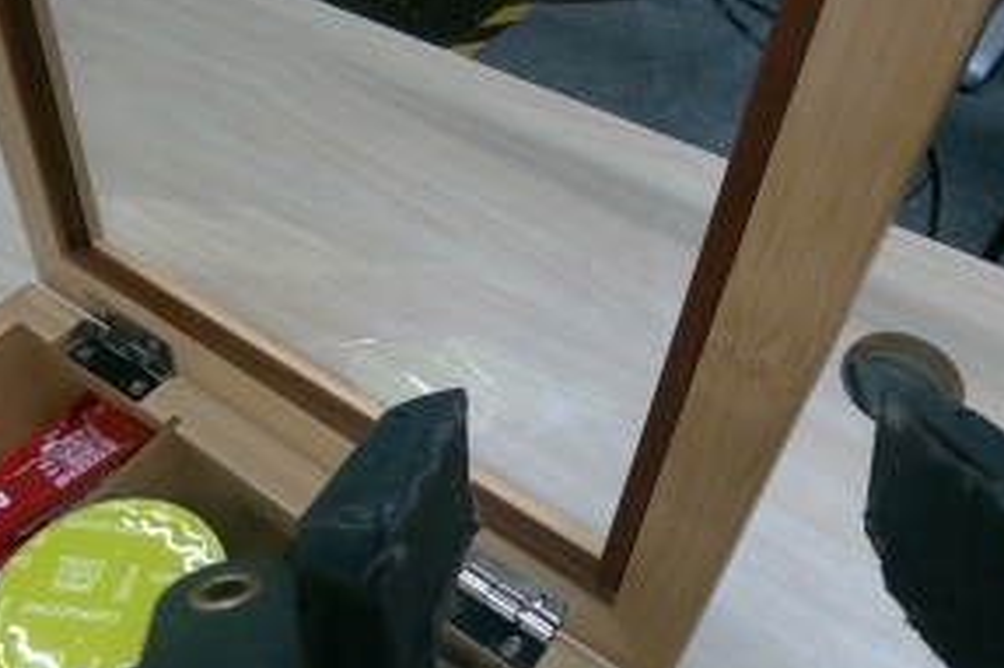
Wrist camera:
With y measured downward from the top of the image, whose center has the lower y number, the round coffee capsule located at (89, 575) or the hinge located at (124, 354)?
=> the hinge
Suppose a toy car drives from the round coffee capsule located at (89, 575) straight to the photo's left side. Does it have to cross the middle of the photo?
=> no
In a per-half count of items, which half's total, right or left, does the hinge not add to?
=> right
Counting pixel rows from the top of the image, which of the round coffee capsule located at (89, 575) or the hinge has the lower row index?
=> the hinge
Splitting the image down the middle and listing items per half, on which half's list, left or right, does the hinge not appear?
=> right
